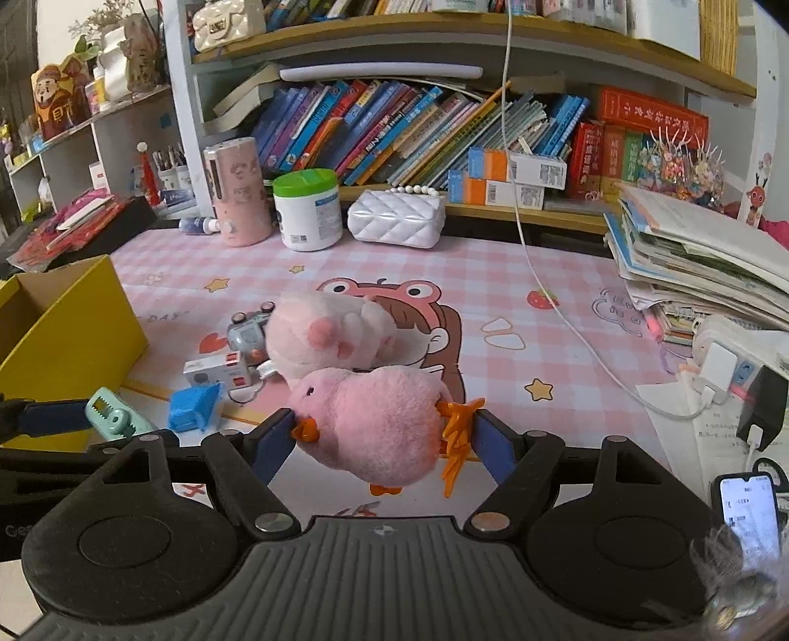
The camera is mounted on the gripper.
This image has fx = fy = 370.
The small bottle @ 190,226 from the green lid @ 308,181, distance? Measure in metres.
0.282 metres.
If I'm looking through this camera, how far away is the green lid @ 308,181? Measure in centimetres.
45.6 centimetres.
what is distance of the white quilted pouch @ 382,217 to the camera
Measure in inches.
18.2 inches.
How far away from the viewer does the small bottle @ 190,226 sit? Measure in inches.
23.2 inches.
